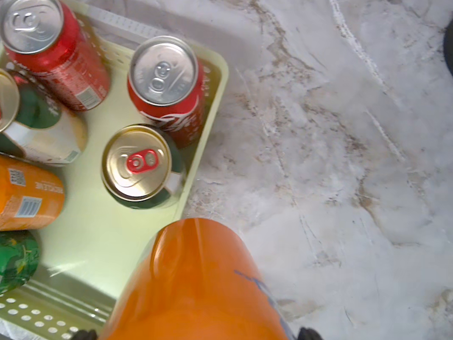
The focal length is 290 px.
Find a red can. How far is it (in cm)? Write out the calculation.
Location: (46, 44)
Edges: (33, 75), (77, 20)
Apparent span = √((77 - 33)² + (75 - 20)²) = 70 px
True span ≈ 5.8 cm
Depth = focal length × true span / apparent span = 290 × 5.8 / 70 = 24.0 cm
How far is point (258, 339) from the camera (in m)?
0.067
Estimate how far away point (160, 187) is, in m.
0.216
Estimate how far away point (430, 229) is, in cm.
31.7
